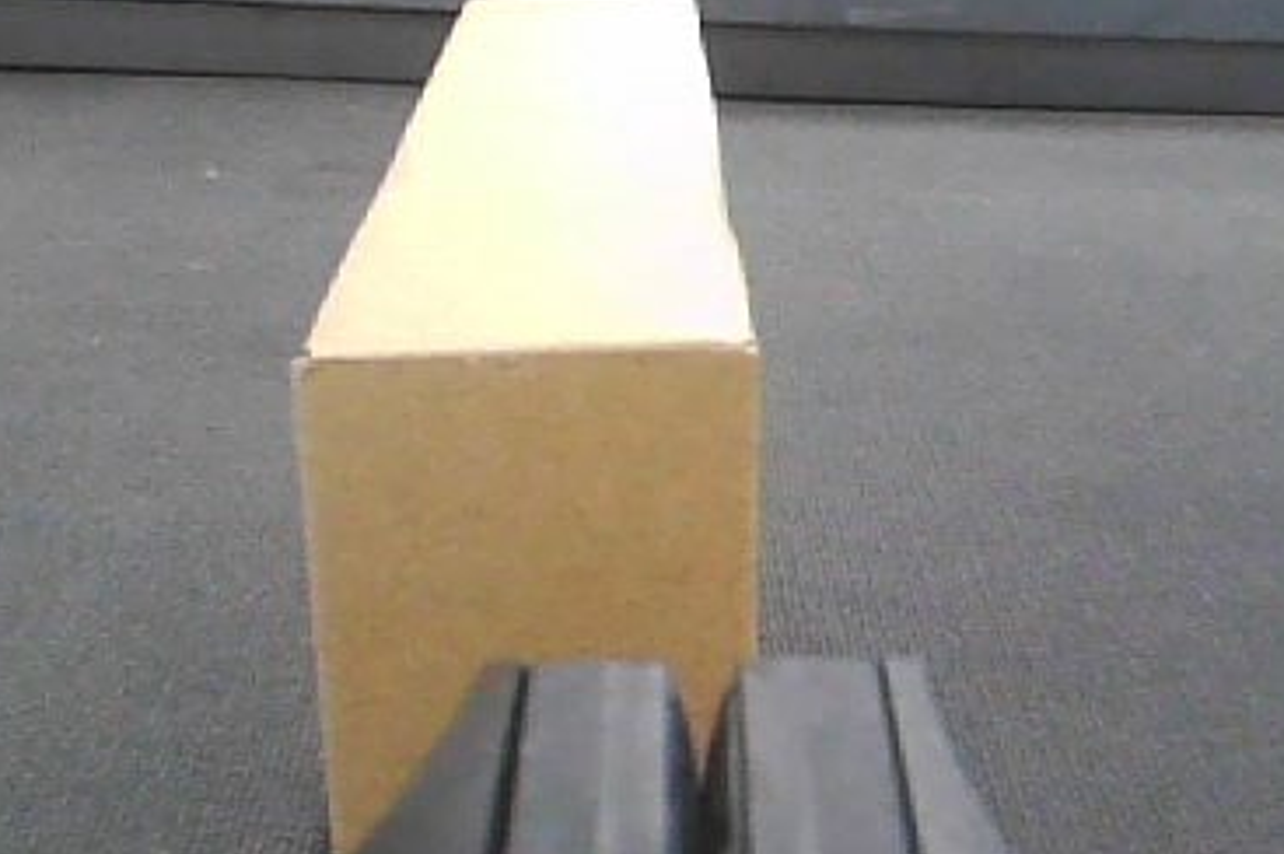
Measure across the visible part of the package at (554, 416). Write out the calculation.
True size ≈ 5.6 cm
Edges: (295, 438), (759, 399)
Apparent size = sqrt((759 - 295)^2 + (438 - 399)^2) = 466 px
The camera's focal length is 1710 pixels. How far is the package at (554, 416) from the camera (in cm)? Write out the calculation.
Depth = focal length * true size / apparent size = 1710 * 5.6 / 466 = 20.5 cm
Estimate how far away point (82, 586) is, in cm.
43.1
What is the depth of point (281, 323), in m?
0.596
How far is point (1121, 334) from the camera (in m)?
0.620
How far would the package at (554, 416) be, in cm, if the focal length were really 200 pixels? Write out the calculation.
Depth = focal length * true size / apparent size = 200 * 5.6 / 466 = 2.4 cm
